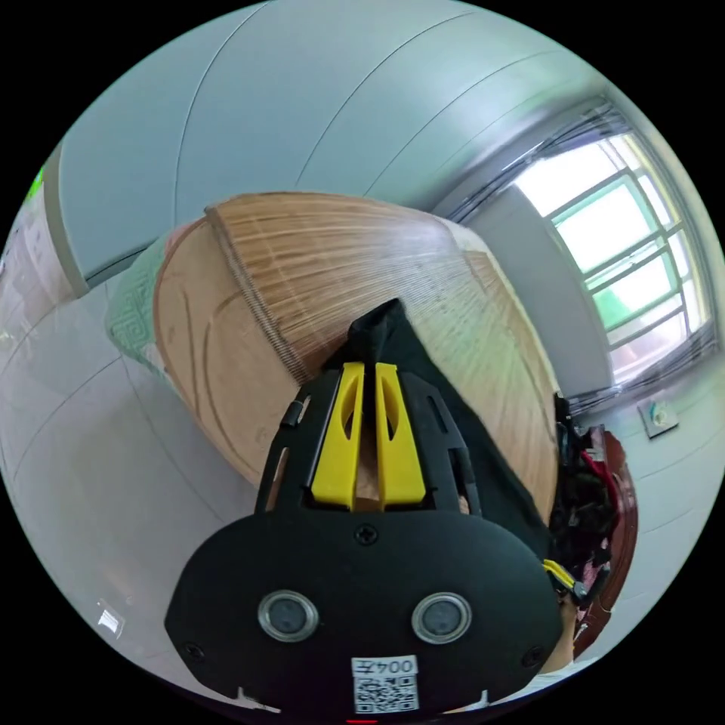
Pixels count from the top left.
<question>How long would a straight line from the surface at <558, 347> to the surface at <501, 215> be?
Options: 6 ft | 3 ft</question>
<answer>6 ft</answer>
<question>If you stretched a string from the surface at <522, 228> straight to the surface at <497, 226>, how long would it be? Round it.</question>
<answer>1 ft</answer>
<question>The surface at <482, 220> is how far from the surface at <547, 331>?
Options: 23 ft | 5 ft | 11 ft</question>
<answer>5 ft</answer>
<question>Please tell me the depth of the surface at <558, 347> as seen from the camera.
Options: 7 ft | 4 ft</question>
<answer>7 ft</answer>
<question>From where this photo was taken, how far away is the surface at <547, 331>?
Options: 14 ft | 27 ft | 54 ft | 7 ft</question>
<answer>7 ft</answer>
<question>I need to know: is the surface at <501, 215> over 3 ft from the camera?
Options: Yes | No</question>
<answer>Yes</answer>
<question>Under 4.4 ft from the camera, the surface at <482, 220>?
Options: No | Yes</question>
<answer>No</answer>
